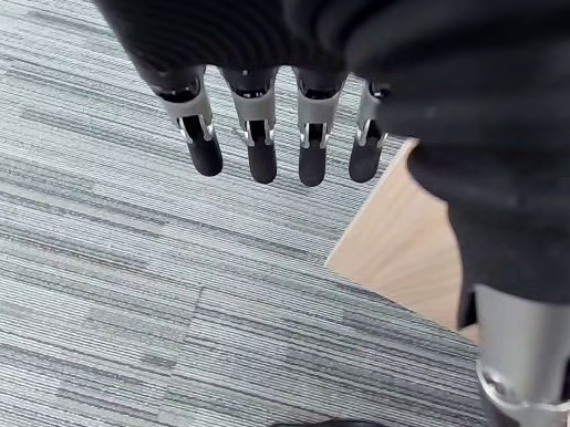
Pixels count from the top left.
Measured from the camera, the striped carpet at 69,297 is 506 mm away.
For the point at 412,261 versus the point at 130,127, closer to the camera is the point at 412,261.
The 3D distance between the striped carpet at 69,297 and the point at 169,283 comes to 143 mm.
The distance from the point at 249,191 to the point at 179,226 is 130 mm.
Straight-line distance, the point at 130,127 to the point at 412,261: 545 mm.
Of the point at 169,283 and the point at 38,127, the camera is farther from the point at 38,127.
